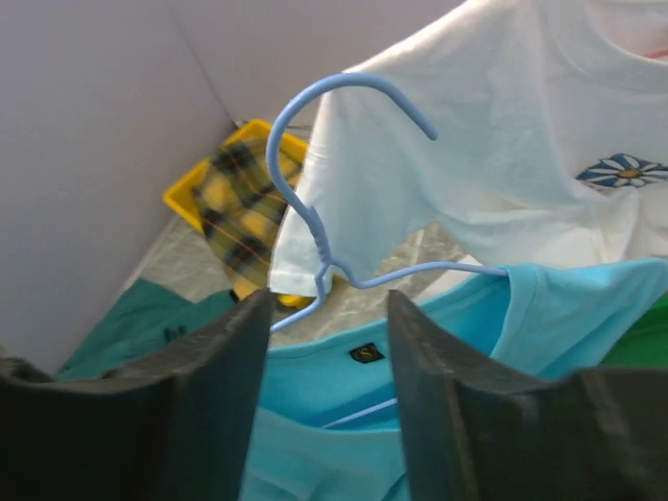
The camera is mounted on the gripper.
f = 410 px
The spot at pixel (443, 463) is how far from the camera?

roughly 2.6 in

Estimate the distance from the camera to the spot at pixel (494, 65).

roughly 11.0 in

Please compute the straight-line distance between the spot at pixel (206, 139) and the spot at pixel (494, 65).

roughly 29.3 in

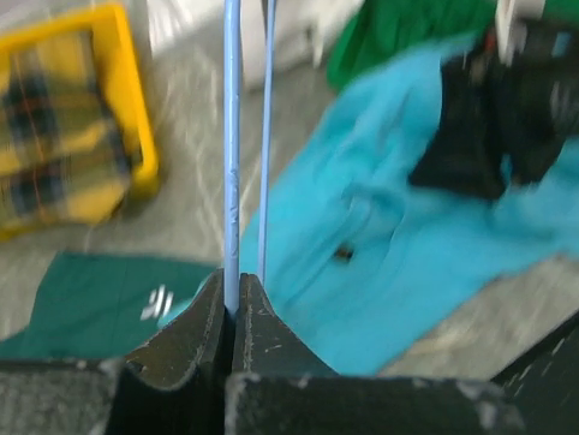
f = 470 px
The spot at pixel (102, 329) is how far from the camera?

roughly 17.3 in

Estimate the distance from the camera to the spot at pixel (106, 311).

roughly 17.5 in

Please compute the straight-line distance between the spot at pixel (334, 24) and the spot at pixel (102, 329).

roughly 15.3 in

